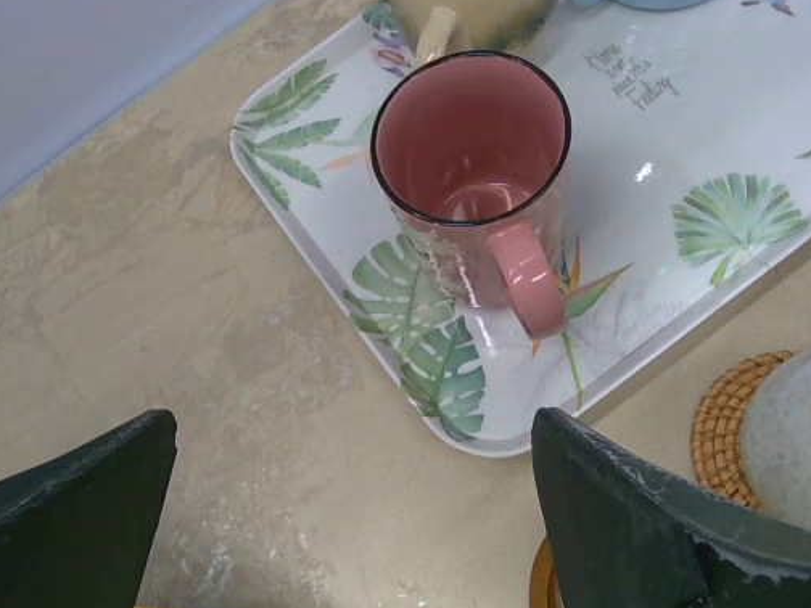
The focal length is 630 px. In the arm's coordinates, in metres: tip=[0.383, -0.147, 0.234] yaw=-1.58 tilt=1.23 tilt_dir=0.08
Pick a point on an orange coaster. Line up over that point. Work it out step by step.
Orange coaster: pixel (720, 470)
Spot straight below the gripper: (459, 508)
Gap right in the picture ≈ 0.134 m
Gap up in the picture ≈ 0.014 m
Picture right, in the arm's axes = (cos(yaw), sin(yaw)) = (cos(-1.58), sin(-1.58)) = (-0.009, -1.000)
Picture up, in the arm's axes = (-sin(yaw), cos(yaw)) = (1.000, -0.009)
Move = gap right × picture right + gap up × picture up = 0.134 × (-0.009, -1.000) + 0.014 × (1.000, -0.009) = (0.013, -0.134) m
Goal = tip + move = (0.383, -0.147) + (0.013, -0.134) = (0.396, -0.281) m
Distance to move = √(0.013² + (-0.134)²) = 0.135 m
Already lined up (within 0.02 m)? 0.135 ≥ 0.02, so no
